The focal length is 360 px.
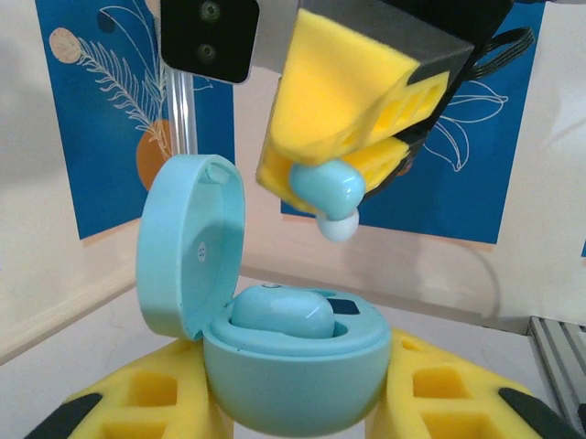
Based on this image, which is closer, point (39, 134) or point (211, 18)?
point (211, 18)

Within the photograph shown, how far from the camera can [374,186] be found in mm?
139

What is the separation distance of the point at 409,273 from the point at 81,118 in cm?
65.2

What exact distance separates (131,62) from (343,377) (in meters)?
0.753

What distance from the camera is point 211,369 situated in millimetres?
70

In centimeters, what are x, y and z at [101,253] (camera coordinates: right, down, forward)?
(-35.5, 6.4, 65.9)

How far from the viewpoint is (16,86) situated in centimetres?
49.5

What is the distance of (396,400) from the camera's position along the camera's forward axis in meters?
0.063

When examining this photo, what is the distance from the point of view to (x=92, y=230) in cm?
63.9

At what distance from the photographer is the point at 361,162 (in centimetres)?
11.6

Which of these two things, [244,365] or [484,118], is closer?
[244,365]

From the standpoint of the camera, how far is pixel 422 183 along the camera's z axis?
25.60 inches

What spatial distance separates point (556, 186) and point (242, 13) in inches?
24.07

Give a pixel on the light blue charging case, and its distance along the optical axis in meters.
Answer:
(293, 366), 0.062 meters

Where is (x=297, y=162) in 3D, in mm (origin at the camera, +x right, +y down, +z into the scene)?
(1, -14, 92)

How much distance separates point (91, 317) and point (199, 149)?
16.07 inches

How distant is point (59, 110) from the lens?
55.4cm
